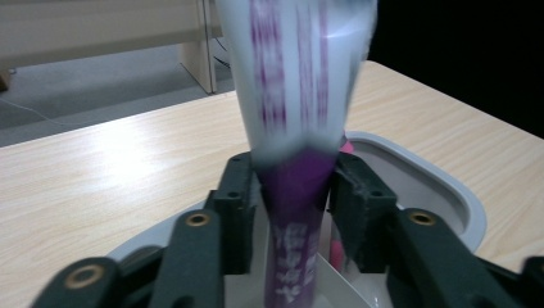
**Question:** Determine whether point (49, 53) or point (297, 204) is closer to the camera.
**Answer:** Point (297, 204).

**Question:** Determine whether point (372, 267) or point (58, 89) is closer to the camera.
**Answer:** Point (372, 267).

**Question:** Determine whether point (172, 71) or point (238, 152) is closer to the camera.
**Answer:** Point (238, 152).

